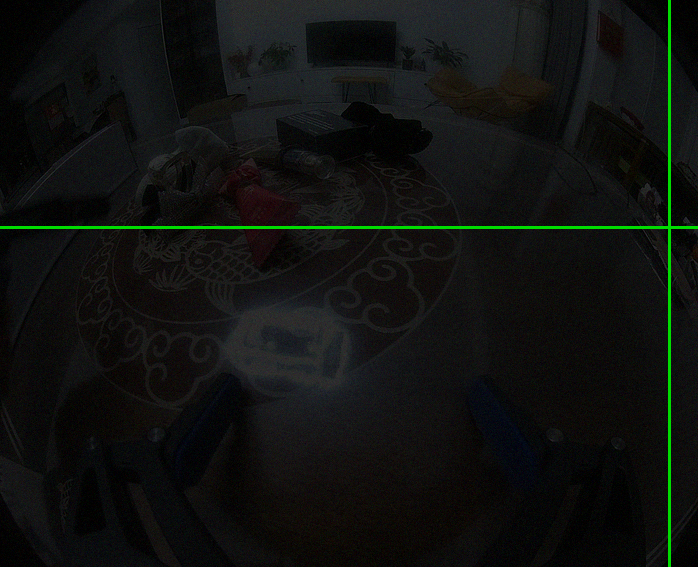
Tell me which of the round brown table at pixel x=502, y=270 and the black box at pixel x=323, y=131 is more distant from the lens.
The black box.
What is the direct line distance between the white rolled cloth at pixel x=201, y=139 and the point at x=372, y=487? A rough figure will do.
31 centimeters.
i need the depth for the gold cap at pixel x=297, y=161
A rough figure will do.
21 centimeters.
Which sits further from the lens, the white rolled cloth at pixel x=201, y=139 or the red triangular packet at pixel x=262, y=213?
The white rolled cloth.
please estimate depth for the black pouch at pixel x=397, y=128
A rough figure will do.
22 centimeters.
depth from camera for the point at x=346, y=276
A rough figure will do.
15 centimeters.
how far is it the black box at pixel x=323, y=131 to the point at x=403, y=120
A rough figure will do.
8 centimeters.
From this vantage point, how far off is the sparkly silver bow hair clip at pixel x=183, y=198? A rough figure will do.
17 centimeters.
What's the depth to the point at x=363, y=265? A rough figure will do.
16 centimeters.
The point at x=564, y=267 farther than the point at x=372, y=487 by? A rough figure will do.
7 centimeters.
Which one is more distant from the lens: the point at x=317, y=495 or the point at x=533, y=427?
The point at x=317, y=495.
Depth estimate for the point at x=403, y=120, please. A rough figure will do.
22 centimeters.
